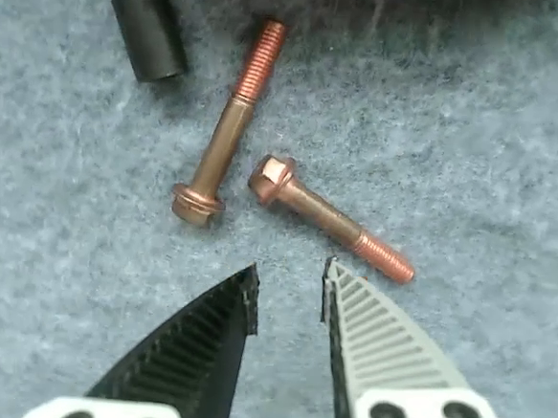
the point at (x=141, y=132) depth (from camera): 157 mm
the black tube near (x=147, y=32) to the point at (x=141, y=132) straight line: 37 mm
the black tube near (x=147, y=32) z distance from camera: 134 mm
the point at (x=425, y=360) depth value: 85 mm
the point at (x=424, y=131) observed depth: 159 mm
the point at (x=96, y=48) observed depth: 149 mm
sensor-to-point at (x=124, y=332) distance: 179 mm
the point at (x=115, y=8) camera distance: 135 mm
